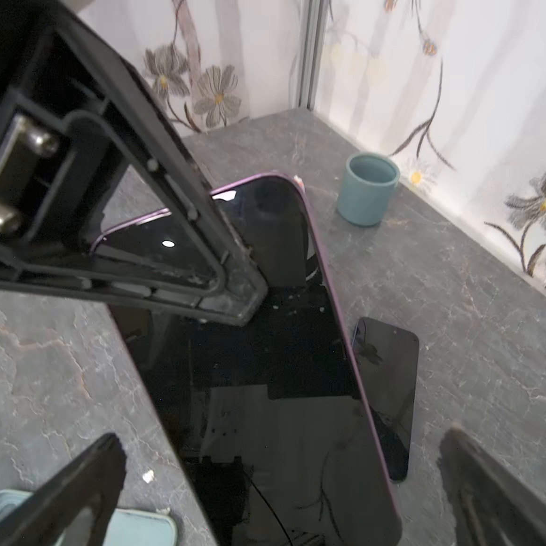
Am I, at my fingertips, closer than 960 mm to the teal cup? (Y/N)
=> Y
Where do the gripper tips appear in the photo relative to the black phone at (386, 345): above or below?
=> below
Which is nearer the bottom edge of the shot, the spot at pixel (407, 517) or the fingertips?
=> the spot at pixel (407, 517)
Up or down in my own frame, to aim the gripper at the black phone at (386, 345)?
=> down
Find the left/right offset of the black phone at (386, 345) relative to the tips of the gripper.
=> 121 mm right
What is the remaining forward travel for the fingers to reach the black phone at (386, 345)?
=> 218 mm
